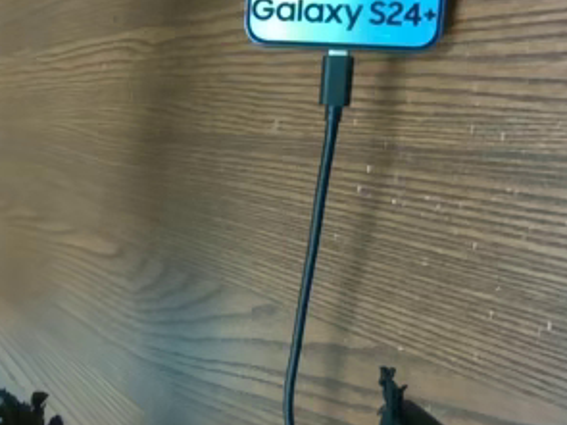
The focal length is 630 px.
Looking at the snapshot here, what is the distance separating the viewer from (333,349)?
12.34 inches

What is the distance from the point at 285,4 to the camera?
24.5 cm

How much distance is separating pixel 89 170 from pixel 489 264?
35.7cm

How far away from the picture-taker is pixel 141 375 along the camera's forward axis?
0.46m

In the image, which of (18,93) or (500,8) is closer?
(500,8)

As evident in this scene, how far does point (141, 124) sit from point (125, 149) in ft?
0.10

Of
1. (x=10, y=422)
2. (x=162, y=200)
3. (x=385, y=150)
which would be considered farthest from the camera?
(x=162, y=200)

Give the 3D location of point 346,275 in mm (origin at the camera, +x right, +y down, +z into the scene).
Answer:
(29, 30, 303)

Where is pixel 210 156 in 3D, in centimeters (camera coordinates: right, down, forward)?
(-4.5, -3.4, 37.8)

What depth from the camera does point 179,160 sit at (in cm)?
40.4

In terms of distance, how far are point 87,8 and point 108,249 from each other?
196 millimetres

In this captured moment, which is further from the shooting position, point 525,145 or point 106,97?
point 106,97

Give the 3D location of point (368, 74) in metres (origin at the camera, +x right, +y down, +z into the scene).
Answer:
(0.037, -0.062, 0.284)

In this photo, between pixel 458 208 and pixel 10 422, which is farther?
pixel 458 208

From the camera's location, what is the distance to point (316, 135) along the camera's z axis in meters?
0.31

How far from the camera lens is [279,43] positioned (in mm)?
249

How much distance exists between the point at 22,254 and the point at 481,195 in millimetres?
537

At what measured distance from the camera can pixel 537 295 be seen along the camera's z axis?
236 millimetres

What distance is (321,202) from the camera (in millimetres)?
292

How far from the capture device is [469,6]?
0.25 meters

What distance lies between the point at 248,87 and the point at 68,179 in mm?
266

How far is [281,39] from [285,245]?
4.77 inches

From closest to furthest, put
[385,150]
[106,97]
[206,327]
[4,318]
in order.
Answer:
[385,150], [206,327], [106,97], [4,318]
